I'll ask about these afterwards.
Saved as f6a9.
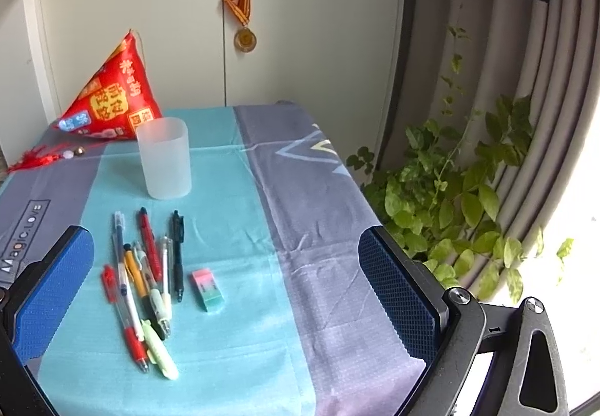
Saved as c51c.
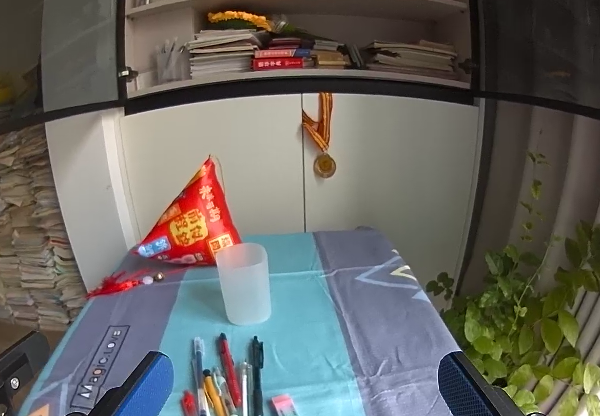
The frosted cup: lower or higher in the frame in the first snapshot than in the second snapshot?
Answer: higher
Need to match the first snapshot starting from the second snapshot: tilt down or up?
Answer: down
